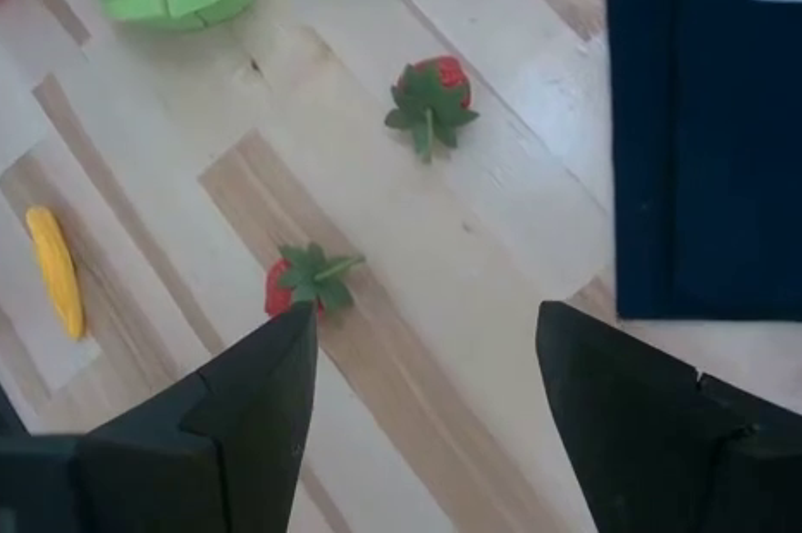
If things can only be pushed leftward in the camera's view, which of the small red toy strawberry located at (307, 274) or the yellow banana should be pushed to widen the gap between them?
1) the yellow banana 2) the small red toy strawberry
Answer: 1
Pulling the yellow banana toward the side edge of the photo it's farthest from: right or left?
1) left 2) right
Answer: 2
